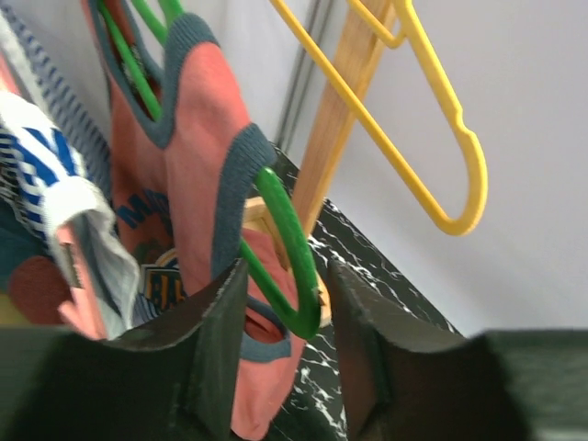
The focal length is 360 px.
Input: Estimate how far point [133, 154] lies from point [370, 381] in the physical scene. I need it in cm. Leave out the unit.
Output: 32.3
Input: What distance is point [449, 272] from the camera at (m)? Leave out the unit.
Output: 0.619
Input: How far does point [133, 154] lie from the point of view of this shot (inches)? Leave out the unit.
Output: 13.2
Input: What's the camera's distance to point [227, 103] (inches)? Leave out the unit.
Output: 5.3
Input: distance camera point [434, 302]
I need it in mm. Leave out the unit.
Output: 646
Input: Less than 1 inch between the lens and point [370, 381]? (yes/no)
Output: no
